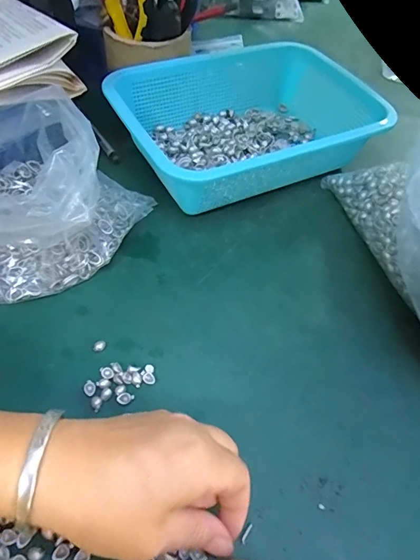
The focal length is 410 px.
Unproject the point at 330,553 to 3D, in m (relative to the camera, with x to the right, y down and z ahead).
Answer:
(0.072, 0.163, 0.244)

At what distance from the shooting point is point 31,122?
1.170ft

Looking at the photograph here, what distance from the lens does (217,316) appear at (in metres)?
0.339

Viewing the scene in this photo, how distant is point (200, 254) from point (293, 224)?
10.3cm

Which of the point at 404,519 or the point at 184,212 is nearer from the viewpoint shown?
the point at 404,519

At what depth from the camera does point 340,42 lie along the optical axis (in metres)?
0.684

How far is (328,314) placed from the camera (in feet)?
1.140

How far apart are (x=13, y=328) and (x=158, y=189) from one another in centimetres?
19.5

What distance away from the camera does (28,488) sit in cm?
18.1

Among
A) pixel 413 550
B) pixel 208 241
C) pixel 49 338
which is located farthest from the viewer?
pixel 208 241

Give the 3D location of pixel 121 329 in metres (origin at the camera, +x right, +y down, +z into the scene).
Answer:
(-0.070, 0.039, 0.324)

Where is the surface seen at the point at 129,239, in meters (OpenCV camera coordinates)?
(-0.075, -0.038, 0.380)

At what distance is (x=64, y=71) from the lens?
13.98 inches

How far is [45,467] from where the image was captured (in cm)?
18.3

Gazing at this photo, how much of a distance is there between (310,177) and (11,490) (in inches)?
15.57

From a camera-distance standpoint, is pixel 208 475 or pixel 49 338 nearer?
pixel 208 475

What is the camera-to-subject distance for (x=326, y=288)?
36.3 cm

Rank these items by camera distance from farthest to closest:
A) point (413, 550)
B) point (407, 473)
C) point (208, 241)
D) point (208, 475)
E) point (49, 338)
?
point (208, 241) → point (49, 338) → point (407, 473) → point (413, 550) → point (208, 475)

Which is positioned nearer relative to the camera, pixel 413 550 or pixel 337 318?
pixel 413 550

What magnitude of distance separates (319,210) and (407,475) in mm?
257

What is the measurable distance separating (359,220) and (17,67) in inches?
12.85

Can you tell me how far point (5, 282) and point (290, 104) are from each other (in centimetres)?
40.2

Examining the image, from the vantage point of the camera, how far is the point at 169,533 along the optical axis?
0.197 m
